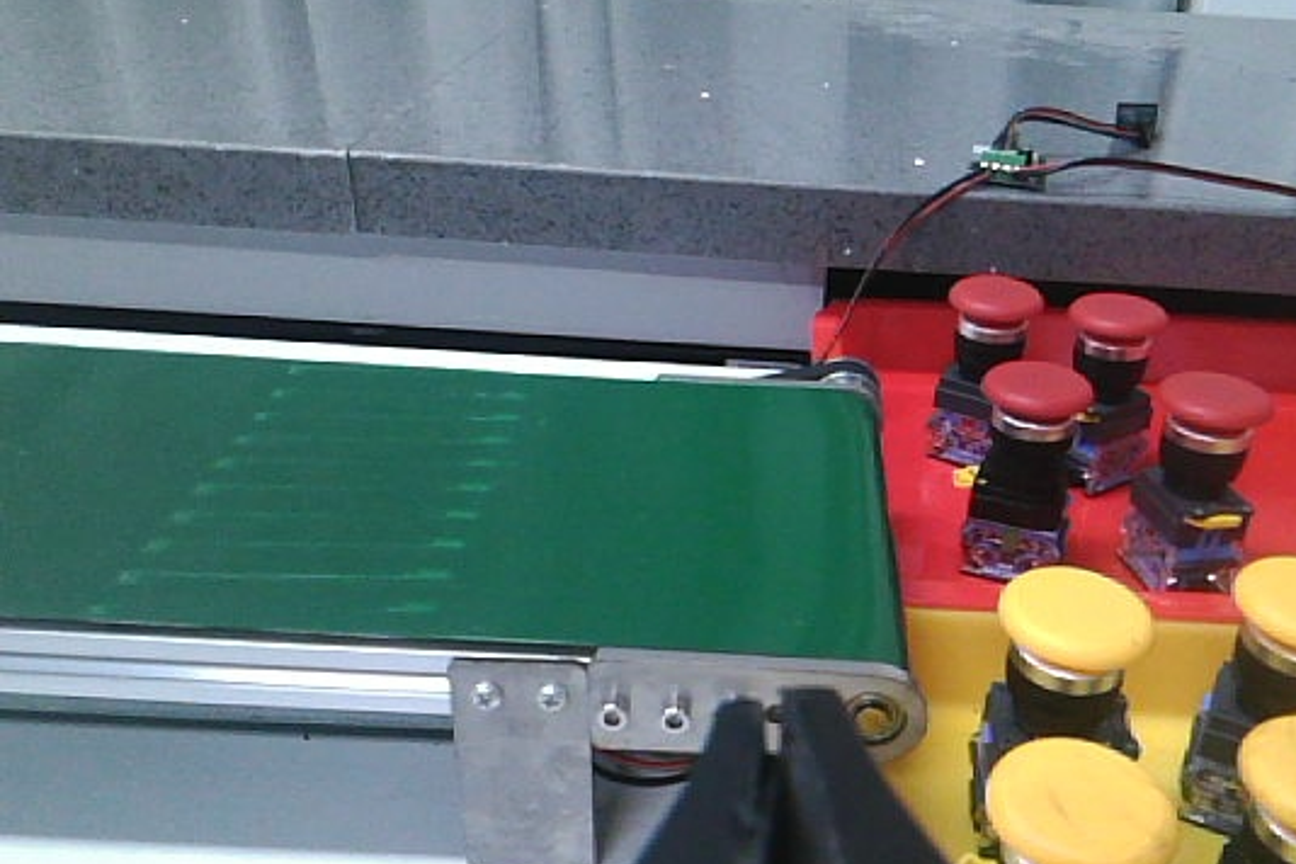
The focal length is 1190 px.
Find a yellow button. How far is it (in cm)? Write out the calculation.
Position in the image: (1071, 617)
Edge pixels: (1001, 601), (1152, 638)
Apparent span = sqrt((1152 - 1001)^2 + (638 - 601)^2) = 155 px
Physical span ≈ 3.7 cm
Depth = focal length * physical span / apparent span = 1190 * 3.7 / 155 = 28.4 cm
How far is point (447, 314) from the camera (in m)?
0.591
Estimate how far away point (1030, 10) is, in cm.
102.1
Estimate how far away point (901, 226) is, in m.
0.543
